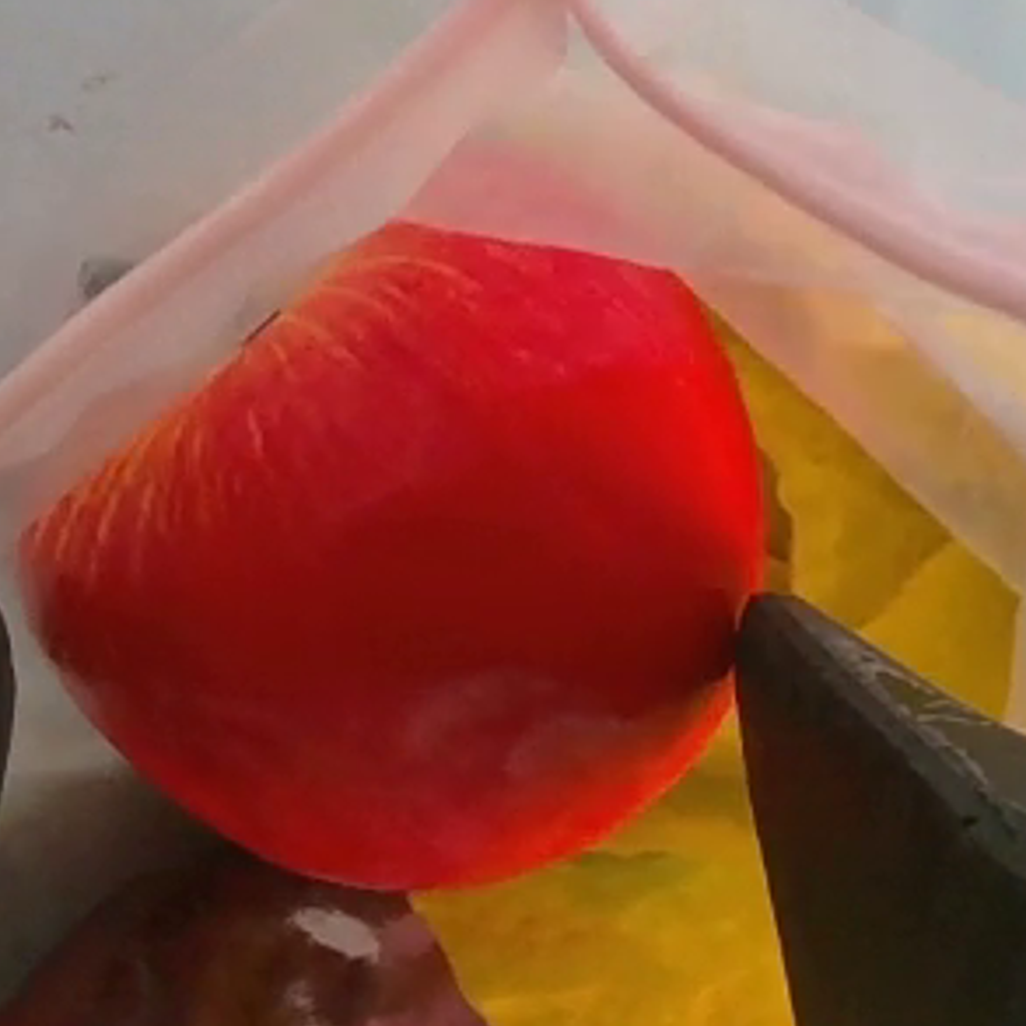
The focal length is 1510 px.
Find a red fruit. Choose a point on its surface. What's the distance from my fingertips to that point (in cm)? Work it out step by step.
Where the fingertips would meet: pixel (370, 631), depth ≈ 14.9 cm
Red fruit: pixel (390, 586), depth ≈ 13.1 cm
Forward = object depth − fingertip depth = 13.1 − 14.9 = -1.8 cm
Right of the fingertips ≈ 0.2 cm
Down from the fingertips ≈ -0.6 cm
Straight-line distance = √(forward² + right² + down²) = √((-1.8)² + 0.2² + (-0.6)²) = 1.9 cm
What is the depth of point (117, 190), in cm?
19.0
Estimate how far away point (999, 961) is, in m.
0.09
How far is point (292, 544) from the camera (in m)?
0.13
